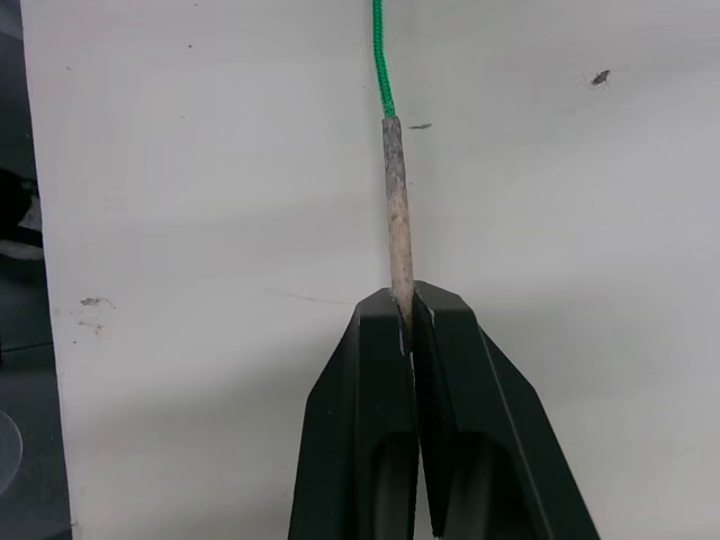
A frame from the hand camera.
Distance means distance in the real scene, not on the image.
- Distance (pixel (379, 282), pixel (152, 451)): 6.5 centimeters
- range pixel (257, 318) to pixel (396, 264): 3.8 centimeters
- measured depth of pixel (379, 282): 10.8 centimeters
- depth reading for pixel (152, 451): 9.9 centimeters
